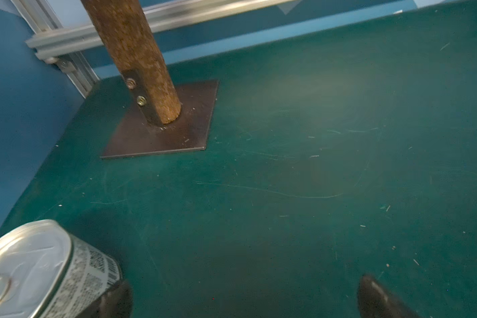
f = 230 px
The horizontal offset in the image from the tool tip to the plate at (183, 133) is 0.073 m left.
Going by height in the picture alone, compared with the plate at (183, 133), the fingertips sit lower.
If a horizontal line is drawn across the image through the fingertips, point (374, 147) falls above it.
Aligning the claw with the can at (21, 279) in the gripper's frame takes 0.144 m left and 0.046 m down.
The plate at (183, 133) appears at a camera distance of 0.281 m.
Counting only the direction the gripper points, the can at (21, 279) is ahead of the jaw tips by 0.034 m.
